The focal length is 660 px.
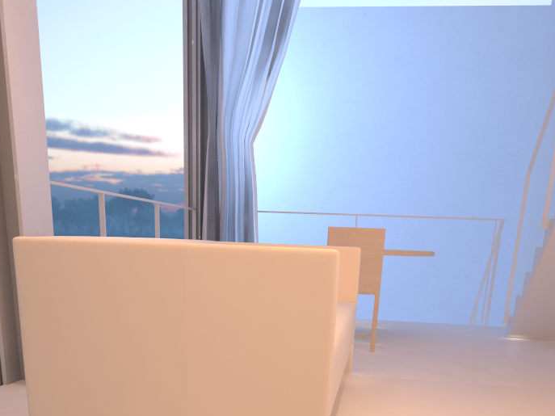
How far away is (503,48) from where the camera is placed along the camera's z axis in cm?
940

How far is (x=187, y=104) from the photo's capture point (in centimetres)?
349

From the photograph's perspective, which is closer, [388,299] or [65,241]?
[65,241]

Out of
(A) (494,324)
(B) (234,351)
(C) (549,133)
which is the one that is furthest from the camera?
(A) (494,324)

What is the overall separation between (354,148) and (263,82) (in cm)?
621

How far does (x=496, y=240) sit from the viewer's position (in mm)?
3539

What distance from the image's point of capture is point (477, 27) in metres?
9.46

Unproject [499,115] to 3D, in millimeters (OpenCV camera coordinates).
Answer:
(2726, -1027, 9362)

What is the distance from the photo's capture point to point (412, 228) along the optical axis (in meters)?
9.44

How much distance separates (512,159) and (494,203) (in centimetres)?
53

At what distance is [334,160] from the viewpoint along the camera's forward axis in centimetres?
964

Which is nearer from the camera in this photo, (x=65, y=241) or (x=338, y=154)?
(x=65, y=241)

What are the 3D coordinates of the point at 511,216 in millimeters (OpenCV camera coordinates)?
(3006, 127, 9266)

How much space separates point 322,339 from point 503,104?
8.89 meters

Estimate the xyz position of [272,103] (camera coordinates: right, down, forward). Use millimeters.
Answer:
(-66, -1209, 9792)

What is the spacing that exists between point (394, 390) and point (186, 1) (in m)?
2.30

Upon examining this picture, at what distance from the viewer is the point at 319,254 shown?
1.00 m

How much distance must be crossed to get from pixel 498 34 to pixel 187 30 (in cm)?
674

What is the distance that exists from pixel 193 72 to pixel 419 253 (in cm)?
144

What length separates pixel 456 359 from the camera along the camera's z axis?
2.29 meters

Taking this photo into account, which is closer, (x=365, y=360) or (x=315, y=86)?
(x=365, y=360)

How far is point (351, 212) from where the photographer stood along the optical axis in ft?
31.4

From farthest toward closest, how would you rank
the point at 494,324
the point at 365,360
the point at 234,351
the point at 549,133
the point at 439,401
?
the point at 494,324 → the point at 549,133 → the point at 365,360 → the point at 439,401 → the point at 234,351
